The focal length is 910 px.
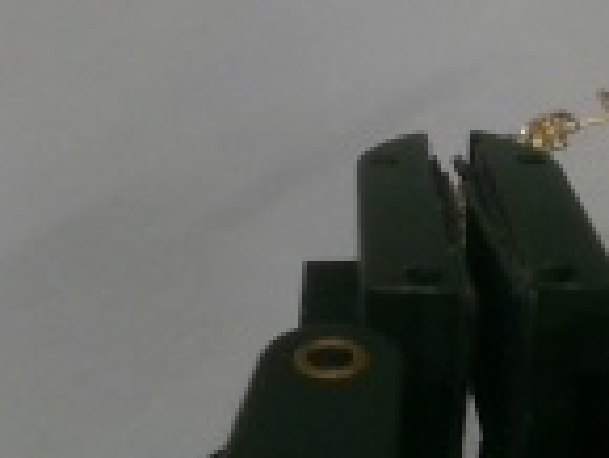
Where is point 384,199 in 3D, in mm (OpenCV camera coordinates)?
(8, -3, 89)

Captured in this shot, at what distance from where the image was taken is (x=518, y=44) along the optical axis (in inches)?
6.99

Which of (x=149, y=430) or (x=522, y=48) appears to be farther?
(x=522, y=48)

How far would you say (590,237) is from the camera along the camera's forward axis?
82 mm

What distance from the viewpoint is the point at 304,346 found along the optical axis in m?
0.073

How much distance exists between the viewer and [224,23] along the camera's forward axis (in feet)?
0.593

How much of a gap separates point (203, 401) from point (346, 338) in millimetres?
84

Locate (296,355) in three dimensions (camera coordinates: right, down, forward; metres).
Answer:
(-0.001, 0.010, 0.072)

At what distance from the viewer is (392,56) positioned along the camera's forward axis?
6.97 inches

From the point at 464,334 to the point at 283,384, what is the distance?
0.059 ft

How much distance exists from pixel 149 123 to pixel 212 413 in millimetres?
56

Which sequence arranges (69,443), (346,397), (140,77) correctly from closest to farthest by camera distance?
(346,397) → (69,443) → (140,77)

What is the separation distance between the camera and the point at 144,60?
7.01 inches

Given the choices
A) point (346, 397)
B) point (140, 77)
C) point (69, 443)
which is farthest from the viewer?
point (140, 77)

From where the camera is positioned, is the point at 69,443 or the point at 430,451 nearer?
the point at 430,451

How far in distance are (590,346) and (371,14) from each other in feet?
0.385

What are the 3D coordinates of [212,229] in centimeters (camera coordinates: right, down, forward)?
(-1.6, 0.0, 16.4)

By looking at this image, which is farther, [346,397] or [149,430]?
[149,430]

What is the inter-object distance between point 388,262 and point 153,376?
0.084 m

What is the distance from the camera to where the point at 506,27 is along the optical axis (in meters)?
0.179

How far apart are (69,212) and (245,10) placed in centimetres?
5.3

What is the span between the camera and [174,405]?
0.503ft

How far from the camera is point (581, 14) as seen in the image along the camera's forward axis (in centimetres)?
18.0
